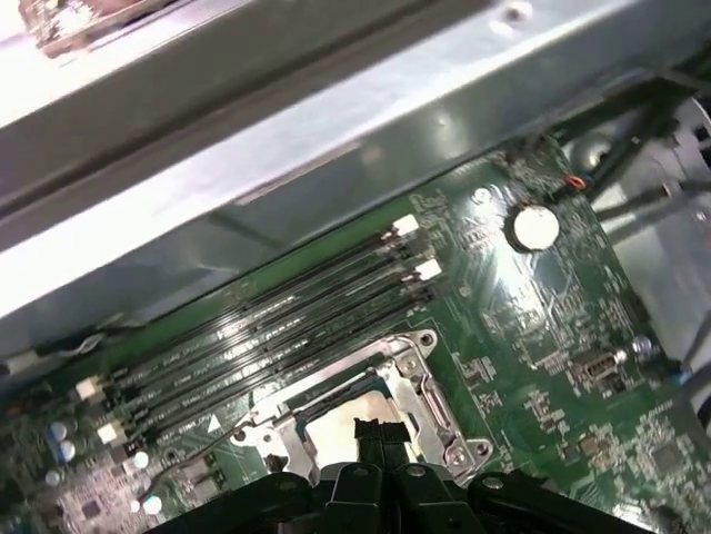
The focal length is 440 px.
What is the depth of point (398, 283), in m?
0.197
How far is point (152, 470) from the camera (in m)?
0.198
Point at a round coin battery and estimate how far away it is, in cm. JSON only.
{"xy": [534, 225], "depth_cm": 19.7}
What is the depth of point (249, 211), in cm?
10.3
